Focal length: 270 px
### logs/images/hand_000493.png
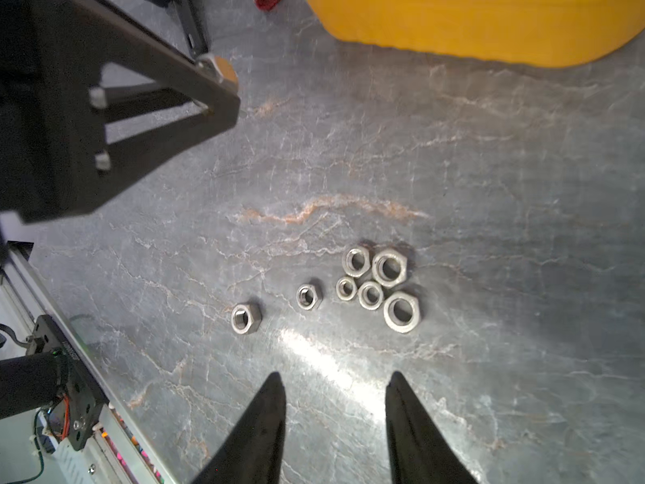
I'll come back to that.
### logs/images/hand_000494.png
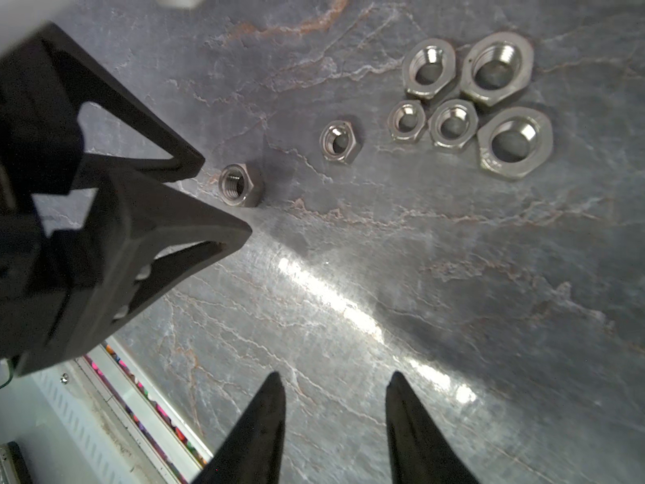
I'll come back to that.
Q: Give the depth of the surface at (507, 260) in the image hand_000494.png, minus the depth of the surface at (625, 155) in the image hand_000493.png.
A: -2.9 cm
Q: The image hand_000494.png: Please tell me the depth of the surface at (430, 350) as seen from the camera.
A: 12.7 cm
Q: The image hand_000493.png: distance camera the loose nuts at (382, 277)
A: 18.5 cm
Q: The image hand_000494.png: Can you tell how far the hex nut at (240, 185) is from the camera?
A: 16.6 cm
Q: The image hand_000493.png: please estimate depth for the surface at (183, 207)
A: 30.0 cm
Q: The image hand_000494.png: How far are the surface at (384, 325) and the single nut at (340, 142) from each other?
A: 9.0 cm
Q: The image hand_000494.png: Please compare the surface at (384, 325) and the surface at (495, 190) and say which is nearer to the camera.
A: The surface at (495, 190)
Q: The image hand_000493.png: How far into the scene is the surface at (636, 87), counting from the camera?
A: 14.0 cm
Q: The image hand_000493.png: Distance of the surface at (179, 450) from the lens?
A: 26.9 cm
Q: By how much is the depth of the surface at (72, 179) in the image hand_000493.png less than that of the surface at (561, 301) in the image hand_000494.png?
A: 2.7 cm
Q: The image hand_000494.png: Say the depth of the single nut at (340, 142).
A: 14.0 cm
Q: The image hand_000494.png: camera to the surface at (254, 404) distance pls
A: 8.1 cm
